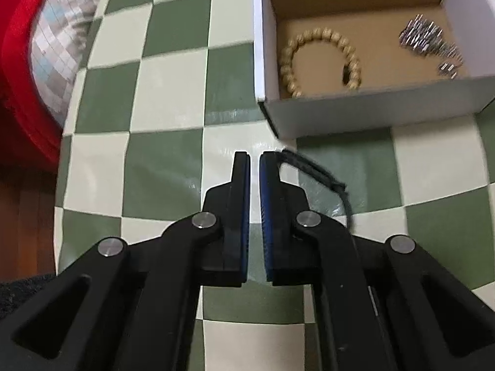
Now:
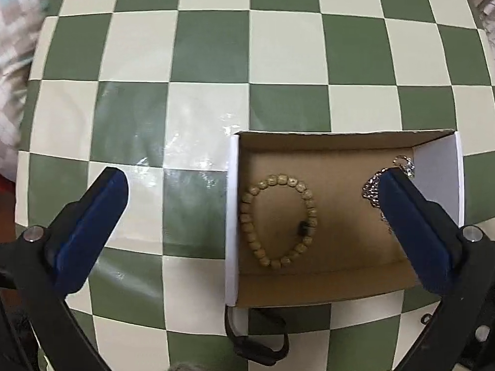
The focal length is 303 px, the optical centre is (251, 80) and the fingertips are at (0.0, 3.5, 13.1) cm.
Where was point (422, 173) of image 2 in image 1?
[456, 22]
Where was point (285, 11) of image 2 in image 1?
out of view
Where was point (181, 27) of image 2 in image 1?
out of view
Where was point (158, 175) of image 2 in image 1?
[202, 53]
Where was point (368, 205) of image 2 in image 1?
[408, 52]
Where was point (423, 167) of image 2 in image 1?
[454, 14]
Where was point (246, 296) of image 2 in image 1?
[282, 109]
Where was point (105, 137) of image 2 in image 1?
[156, 38]
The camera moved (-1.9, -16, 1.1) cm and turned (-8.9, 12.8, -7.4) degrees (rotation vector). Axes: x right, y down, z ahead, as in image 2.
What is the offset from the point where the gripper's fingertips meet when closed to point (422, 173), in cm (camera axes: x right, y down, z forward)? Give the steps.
In image 1: (456, 22)
Lens distortion: too large to triangulate
Depth by eye ≈ 23.9 cm
Right of the camera ≈ 15.9 cm
Down from the camera ≈ 8.6 cm
From the fingertips = (right, down, depth) - fingertips = (15.9, 8.6, 23.9) - (0.0, 3.5, 13.1) = (15.9, 5.1, 10.8) cm
Is that point where the fingertips would close? no
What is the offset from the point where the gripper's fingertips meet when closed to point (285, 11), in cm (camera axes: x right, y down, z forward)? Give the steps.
In image 1: out of view, so can't triangulate
Depth by eye ≈ 30.9 cm
Right of the camera ≈ 3.5 cm
Down from the camera ≈ -7.3 cm
From the fingertips = (right, down, depth) - fingertips = (3.5, -7.3, 30.9) - (0.0, 3.5, 13.1) = (3.5, -10.8, 17.8) cm
Is that point where the fingertips would close? no
